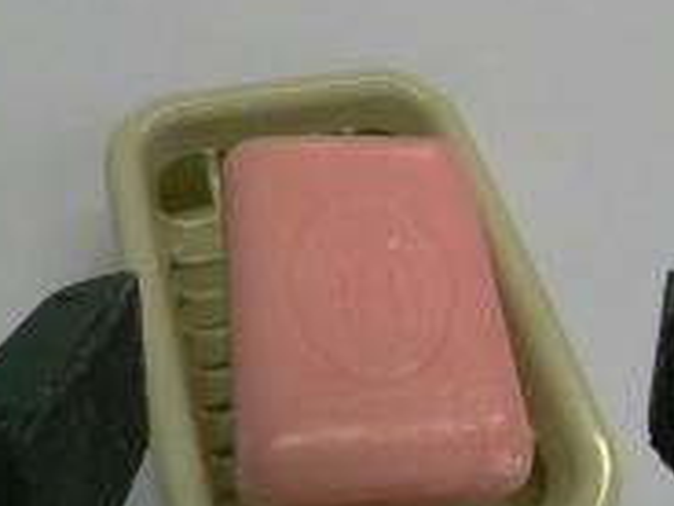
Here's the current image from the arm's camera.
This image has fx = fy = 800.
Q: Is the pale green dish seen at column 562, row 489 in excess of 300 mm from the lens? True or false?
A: false
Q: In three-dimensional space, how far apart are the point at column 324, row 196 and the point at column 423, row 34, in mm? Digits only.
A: 115
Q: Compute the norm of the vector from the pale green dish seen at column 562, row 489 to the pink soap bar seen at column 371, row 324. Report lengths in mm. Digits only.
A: 50
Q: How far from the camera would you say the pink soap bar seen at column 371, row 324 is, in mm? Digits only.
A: 143
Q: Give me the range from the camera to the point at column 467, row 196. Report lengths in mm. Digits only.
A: 164
